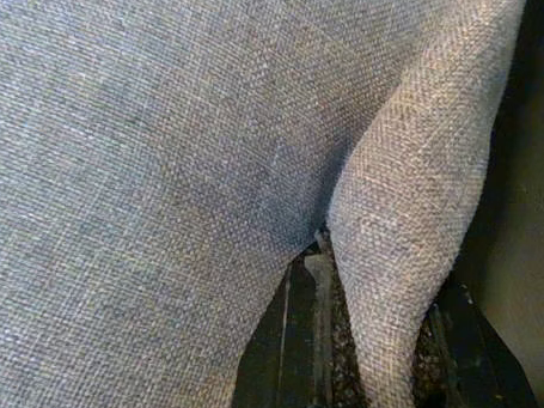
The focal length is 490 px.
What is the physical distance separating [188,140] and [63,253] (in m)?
0.028

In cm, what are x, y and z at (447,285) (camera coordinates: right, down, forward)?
(2.9, 1.4, 7.8)

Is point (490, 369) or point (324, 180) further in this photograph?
point (324, 180)

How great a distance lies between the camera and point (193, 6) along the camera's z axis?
96 mm

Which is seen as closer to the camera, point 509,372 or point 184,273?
point 509,372

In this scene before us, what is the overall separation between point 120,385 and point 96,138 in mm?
42

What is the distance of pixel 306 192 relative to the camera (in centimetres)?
9.7

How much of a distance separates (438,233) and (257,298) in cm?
3.6

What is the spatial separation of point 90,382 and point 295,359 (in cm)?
3.5

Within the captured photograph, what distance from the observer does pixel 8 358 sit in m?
0.080

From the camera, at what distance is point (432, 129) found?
0.268 ft

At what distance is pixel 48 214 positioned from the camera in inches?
3.40

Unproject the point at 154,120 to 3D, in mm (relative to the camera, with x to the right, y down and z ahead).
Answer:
(-21, -15, 90)

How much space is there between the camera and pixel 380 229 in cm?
7.7

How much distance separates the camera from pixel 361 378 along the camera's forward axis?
0.070 meters

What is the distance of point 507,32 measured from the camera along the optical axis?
0.090 meters

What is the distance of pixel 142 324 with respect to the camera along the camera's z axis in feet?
0.276

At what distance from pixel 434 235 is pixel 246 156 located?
3.8cm

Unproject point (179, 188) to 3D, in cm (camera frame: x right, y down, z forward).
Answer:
(-1.6, -0.3, 8.9)

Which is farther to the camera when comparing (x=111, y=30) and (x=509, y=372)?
(x=111, y=30)

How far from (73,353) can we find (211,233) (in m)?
0.029
